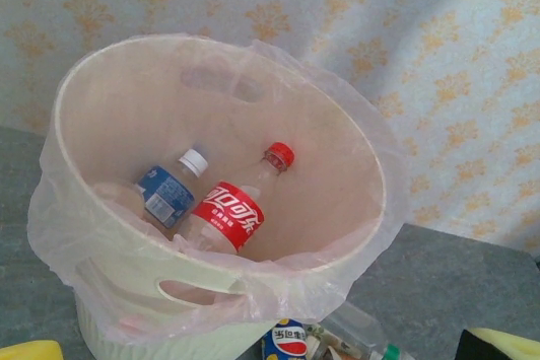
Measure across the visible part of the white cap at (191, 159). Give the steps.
Real size: about 3.0 cm
Edges: (184, 153), (204, 170)
Size in the image = sqrt((204 - 184)^2 + (170 - 153)^2) = 26 px
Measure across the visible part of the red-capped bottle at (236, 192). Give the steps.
Real size: about 5.4 cm
Edges: (222, 180), (264, 216)
Size in the image = sqrt((264 - 222)^2 + (216 - 180)^2) = 55 px
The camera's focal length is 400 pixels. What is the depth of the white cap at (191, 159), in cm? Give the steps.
Distance from the camera = focal length * real size / size in the image = 400 * 3.0 / 26 = 46.2 cm
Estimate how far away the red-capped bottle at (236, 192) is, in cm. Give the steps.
Distance from the camera = focal length * real size / size in the image = 400 * 5.4 / 55 = 39.3 cm
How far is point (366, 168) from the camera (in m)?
0.354
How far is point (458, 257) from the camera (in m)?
0.783
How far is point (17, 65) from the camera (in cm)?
54.1
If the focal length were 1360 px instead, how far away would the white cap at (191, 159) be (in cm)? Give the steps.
Distance from the camera = focal length * real size / size in the image = 1360 * 3.0 / 26 = 156.9 cm
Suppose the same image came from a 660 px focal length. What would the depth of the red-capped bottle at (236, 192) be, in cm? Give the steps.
Distance from the camera = focal length * real size / size in the image = 660 * 5.4 / 55 = 64.8 cm
